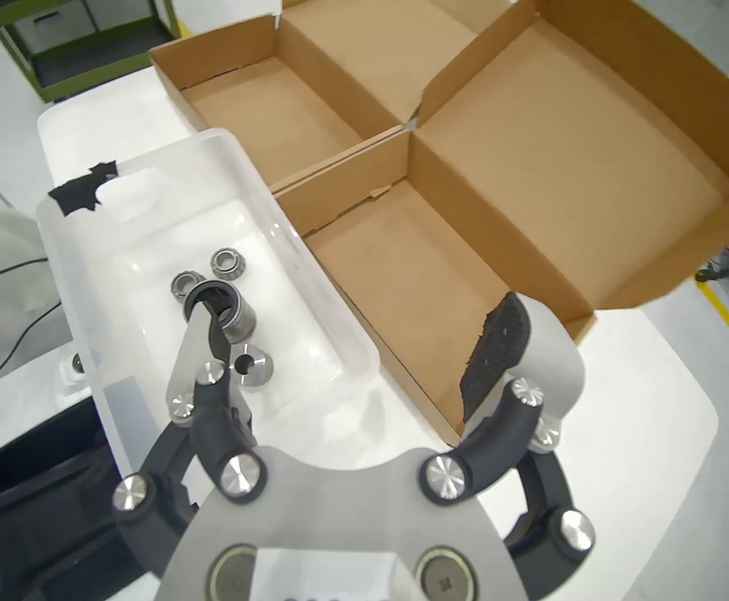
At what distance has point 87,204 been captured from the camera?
25.5cm

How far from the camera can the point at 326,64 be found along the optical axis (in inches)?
15.52

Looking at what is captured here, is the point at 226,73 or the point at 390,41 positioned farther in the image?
the point at 226,73

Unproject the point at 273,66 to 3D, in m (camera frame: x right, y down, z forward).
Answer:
(-0.145, -0.386, 0.455)

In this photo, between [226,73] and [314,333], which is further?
[226,73]

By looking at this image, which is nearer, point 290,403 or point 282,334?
point 290,403

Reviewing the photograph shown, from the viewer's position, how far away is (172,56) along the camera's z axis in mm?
370

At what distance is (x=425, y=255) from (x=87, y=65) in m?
1.674

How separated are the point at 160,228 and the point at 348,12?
0.435 meters

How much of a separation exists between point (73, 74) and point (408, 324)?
5.553 feet

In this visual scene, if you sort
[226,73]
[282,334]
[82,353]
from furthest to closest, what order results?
[226,73]
[282,334]
[82,353]

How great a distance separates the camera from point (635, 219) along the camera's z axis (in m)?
0.269

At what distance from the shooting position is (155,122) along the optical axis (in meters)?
0.394

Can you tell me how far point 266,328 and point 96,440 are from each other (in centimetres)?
55.4

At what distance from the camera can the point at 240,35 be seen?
406 mm

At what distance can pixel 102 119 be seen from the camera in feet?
1.267

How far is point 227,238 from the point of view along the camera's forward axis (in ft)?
1.122

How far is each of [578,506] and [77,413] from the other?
77.7cm

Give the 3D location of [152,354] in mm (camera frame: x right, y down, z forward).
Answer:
(-220, 71, 286)

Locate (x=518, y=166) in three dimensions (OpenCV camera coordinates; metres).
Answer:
(0.188, -0.142, 0.306)

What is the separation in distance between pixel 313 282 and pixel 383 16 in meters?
0.448

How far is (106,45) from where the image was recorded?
3.542ft

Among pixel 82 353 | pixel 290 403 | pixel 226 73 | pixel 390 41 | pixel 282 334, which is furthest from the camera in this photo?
pixel 226 73
